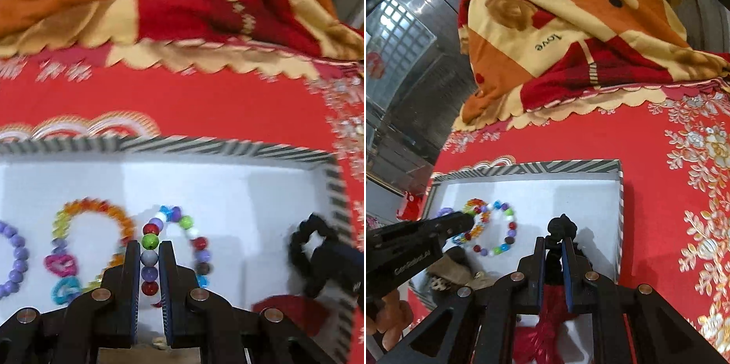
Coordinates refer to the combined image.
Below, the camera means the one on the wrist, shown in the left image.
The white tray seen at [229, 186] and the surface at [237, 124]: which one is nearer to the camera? the white tray seen at [229, 186]
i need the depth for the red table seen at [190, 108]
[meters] 0.215 meters
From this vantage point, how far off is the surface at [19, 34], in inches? 8.0 inches
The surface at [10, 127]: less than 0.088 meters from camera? no
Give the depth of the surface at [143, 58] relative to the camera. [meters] 0.222 meters
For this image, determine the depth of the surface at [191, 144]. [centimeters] 16.4 centimeters
